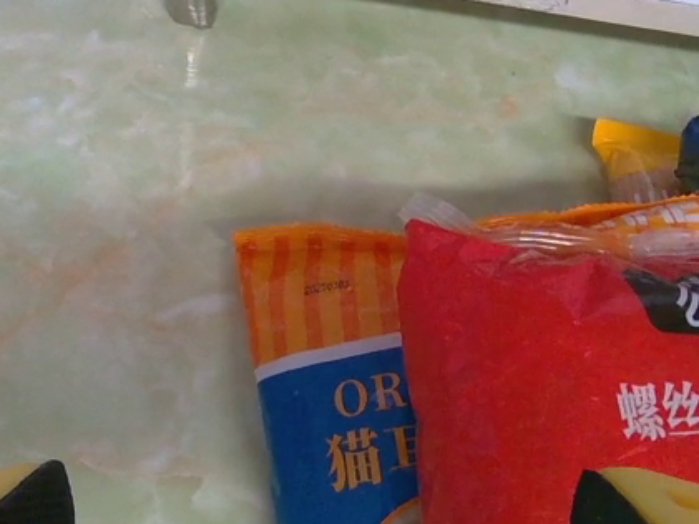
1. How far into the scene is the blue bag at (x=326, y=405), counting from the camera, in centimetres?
19.2 centimetres
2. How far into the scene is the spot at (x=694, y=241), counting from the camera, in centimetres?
21.3 centimetres
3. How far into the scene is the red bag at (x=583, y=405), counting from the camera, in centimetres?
15.6 centimetres
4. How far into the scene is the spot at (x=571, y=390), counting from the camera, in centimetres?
15.7 centimetres
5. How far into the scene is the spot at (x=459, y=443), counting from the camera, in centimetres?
15.9 centimetres
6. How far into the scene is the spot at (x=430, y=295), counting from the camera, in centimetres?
17.2 centimetres
